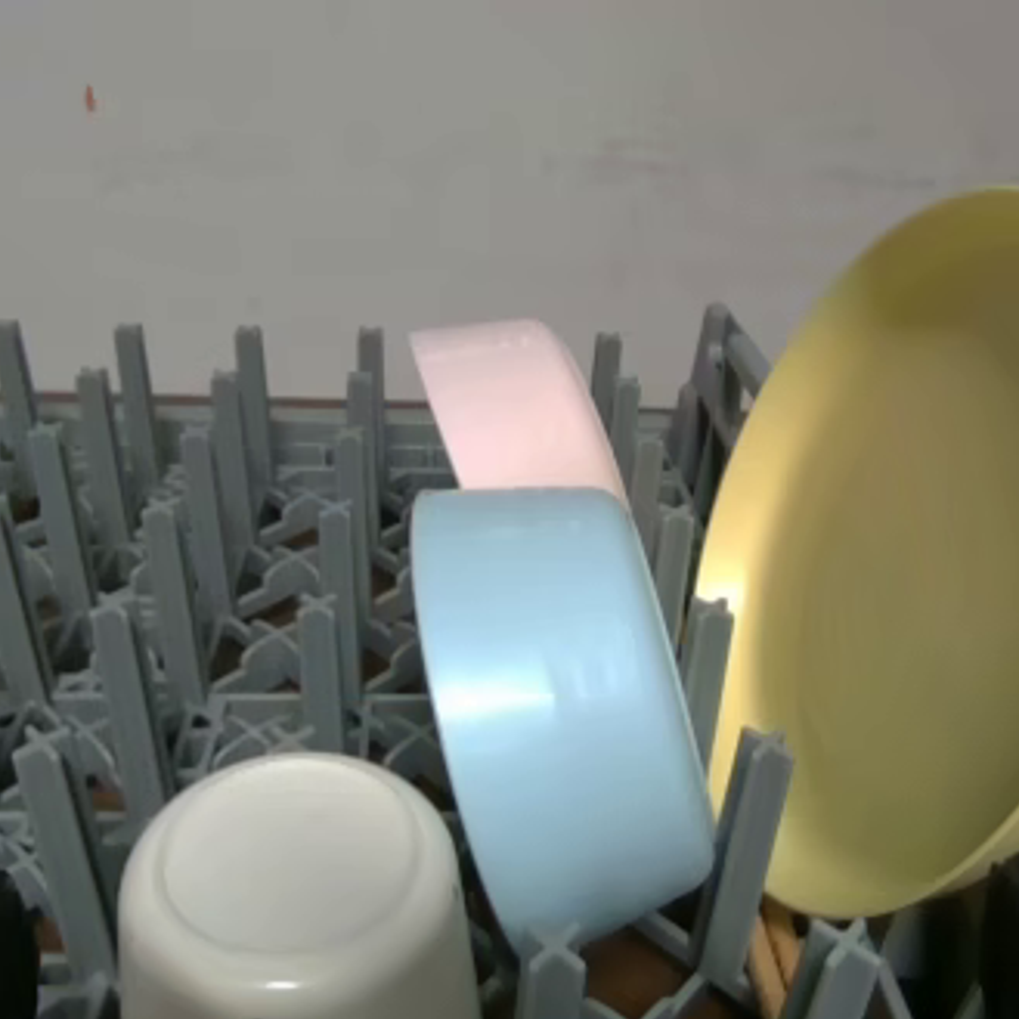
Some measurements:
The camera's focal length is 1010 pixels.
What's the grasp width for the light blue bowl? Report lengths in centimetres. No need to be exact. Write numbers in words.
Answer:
five centimetres
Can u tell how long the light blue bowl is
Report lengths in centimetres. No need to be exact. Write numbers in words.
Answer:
ten centimetres
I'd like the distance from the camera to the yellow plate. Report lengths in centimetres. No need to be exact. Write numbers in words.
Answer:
twenty-five centimetres
